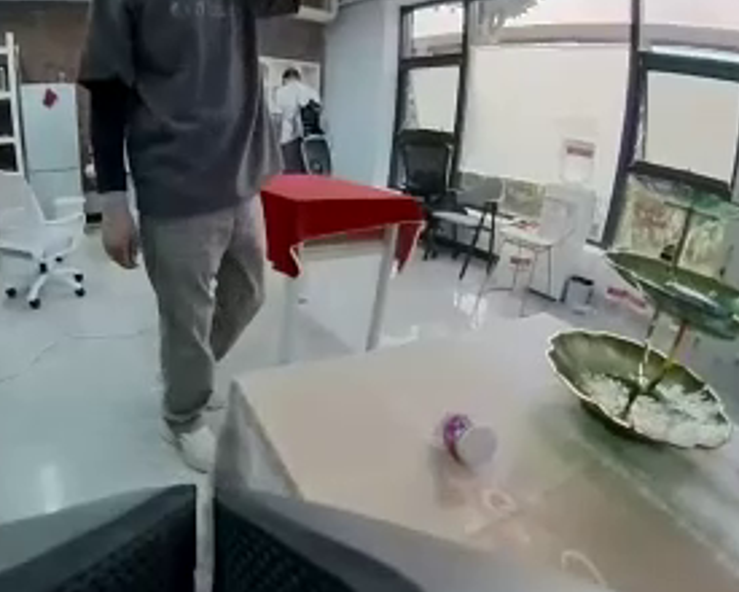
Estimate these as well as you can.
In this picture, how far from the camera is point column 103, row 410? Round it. ~131 centimeters
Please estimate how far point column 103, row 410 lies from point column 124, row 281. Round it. ~142 centimeters
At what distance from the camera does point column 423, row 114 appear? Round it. ~475 centimeters
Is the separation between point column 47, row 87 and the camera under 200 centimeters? No
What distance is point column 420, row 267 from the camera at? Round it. ~362 centimeters
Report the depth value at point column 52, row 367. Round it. ~143 centimeters
